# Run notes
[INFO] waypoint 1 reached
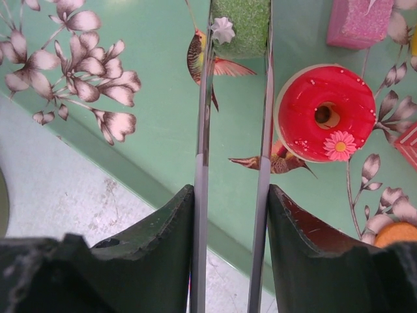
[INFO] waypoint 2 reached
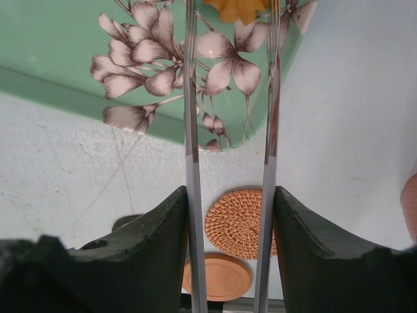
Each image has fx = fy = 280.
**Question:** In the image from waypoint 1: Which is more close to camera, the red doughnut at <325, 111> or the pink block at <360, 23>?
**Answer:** the pink block

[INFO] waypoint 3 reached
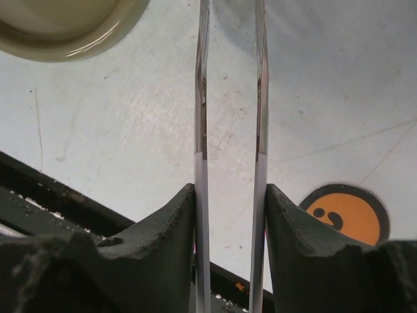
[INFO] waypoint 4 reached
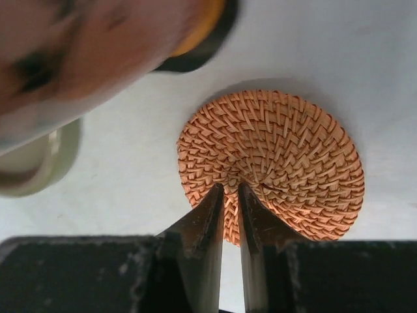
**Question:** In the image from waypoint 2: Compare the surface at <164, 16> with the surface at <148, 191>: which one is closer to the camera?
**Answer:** the surface at <164, 16>

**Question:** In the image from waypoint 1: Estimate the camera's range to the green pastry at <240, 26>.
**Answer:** around 7.0 inches

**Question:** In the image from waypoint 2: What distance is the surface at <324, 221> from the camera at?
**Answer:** around 3.6 inches

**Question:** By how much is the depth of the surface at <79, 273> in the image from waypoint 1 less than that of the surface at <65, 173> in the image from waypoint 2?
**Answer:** 9.4 inches

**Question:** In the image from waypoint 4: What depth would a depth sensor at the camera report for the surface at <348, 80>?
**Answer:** around 4.4 inches

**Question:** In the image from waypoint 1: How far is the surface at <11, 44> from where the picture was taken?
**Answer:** around 8.6 inches

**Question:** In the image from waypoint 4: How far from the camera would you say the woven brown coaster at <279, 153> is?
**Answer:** around 5.2 inches

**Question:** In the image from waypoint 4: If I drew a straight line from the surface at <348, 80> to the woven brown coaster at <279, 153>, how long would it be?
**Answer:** around 1.7 inches

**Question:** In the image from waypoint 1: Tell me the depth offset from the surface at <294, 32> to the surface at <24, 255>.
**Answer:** around -6.3 inches

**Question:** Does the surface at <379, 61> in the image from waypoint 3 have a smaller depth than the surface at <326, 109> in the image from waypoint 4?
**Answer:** no

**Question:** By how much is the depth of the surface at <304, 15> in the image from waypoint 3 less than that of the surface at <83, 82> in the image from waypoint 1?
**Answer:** 1.6 inches

